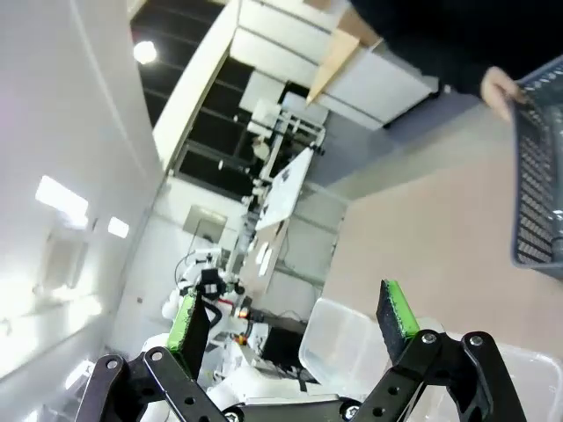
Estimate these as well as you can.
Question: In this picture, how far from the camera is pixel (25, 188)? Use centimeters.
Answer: 153.7cm

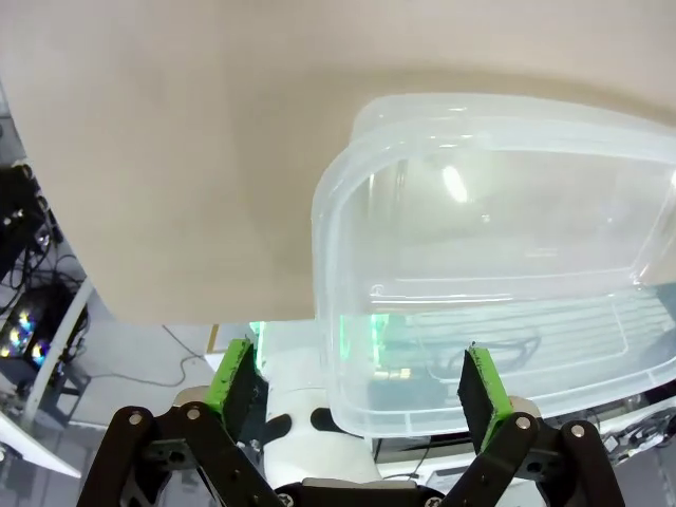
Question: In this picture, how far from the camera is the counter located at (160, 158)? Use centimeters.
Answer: 21.2cm

